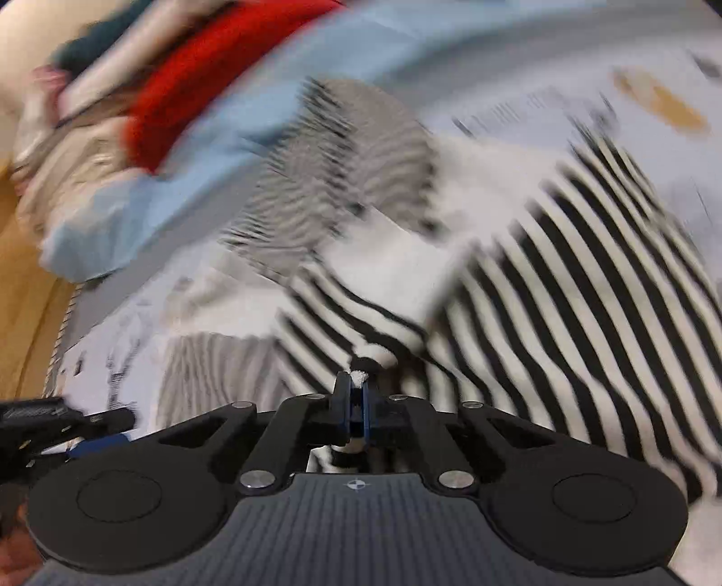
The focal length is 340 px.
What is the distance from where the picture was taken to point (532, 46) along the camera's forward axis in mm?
319

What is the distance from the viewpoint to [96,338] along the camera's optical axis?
569 millimetres

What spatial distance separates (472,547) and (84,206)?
93.0cm

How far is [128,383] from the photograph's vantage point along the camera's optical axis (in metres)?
0.383

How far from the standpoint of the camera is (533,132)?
0.241 meters

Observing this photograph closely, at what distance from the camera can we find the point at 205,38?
18.23 inches

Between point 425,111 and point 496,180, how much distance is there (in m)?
0.183

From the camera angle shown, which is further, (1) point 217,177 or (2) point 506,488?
(1) point 217,177

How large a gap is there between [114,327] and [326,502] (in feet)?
2.175

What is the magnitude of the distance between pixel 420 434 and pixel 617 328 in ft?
0.437

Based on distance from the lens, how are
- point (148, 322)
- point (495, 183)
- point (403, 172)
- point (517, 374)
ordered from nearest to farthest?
point (517, 374) < point (495, 183) < point (403, 172) < point (148, 322)

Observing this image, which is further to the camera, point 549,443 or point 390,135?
point 390,135

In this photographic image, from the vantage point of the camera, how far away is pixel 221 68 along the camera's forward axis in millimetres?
471

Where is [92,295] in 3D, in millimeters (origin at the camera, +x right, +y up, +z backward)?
(-768, 22, -751)

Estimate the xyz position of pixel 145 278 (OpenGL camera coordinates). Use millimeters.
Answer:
(-404, 47, -545)

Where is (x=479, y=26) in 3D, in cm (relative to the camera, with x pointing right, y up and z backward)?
(18.4, 42.7, -36.2)

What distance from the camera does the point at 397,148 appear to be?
0.894 feet

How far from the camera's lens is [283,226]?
32.9 cm

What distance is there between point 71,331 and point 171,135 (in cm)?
66.2

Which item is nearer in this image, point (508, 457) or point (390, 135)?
point (508, 457)

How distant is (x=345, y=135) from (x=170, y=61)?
0.534m

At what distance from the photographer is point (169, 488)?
48mm

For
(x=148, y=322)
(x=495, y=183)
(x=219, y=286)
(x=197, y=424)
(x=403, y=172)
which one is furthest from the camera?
(x=148, y=322)
